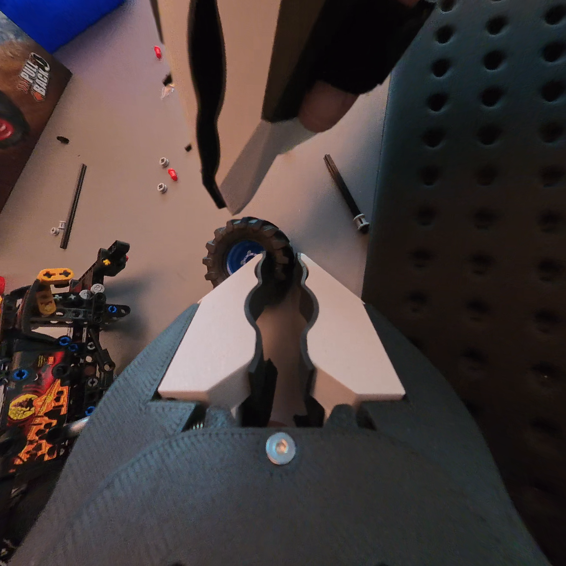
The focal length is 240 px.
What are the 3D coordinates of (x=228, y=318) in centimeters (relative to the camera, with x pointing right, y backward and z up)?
(-2.0, -8.8, -1.3)

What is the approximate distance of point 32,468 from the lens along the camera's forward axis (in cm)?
11.3

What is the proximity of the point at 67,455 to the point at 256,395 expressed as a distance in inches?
4.51

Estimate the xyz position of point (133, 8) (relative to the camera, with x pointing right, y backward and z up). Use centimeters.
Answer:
(-17.9, -28.4, 32.8)

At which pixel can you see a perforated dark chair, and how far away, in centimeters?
[474,214], 11.2 centimeters

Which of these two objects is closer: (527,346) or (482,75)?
(527,346)

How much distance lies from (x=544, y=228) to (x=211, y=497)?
153 mm

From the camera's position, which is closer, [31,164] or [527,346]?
[527,346]

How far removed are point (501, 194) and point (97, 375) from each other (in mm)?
250

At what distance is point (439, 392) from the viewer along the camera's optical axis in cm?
6.3

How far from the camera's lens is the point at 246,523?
4.0cm

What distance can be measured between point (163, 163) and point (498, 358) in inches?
10.52

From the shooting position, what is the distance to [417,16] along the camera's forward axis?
65 mm

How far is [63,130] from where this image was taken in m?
0.286

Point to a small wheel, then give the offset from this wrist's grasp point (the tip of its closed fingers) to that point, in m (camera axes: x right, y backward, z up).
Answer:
(245,245), offset (-0.024, 0.005, 0.008)

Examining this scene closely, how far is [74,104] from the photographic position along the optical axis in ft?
0.947

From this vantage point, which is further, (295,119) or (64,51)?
(64,51)

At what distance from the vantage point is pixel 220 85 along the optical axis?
0.094 meters

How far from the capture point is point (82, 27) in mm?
311
